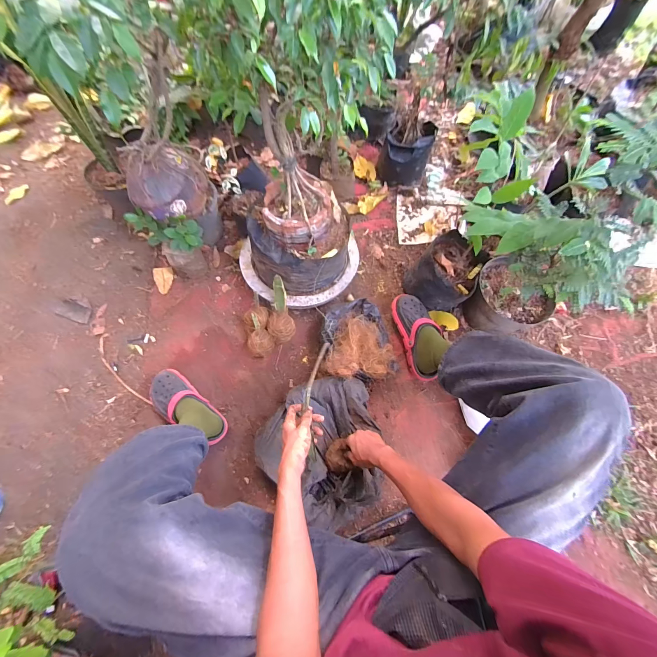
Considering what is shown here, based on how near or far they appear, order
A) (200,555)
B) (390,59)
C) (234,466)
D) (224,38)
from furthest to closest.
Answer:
(234,466), (390,59), (224,38), (200,555)

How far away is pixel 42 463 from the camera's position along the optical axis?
80.5 cm

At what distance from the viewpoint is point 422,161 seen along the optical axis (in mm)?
1130

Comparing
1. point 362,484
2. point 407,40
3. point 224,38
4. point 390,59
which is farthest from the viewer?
point 407,40

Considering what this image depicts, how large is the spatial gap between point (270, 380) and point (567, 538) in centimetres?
71.4

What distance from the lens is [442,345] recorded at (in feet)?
2.66

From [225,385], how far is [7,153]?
1.44 m

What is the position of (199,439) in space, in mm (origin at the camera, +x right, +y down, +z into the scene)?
(-294, 251, 696)

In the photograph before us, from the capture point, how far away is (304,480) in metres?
0.69

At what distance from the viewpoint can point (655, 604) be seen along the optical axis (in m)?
0.65

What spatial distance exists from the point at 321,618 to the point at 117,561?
0.898ft

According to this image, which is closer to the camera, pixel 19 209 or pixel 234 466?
pixel 234 466

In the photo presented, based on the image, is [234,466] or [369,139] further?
[369,139]

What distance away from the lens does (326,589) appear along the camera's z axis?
44.5 cm

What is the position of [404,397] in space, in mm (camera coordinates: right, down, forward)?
(214, 193, 857)

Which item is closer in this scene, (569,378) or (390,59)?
(569,378)

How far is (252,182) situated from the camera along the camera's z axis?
1.05m

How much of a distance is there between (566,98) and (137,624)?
184.0 centimetres

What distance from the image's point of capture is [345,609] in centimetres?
42.3

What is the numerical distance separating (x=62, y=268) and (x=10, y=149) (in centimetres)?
75.4

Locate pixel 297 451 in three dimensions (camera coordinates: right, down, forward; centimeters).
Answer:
(-5.8, 22.7, 56.6)

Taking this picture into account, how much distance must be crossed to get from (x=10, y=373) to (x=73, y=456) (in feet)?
1.13

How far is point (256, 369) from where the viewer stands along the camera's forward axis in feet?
3.01
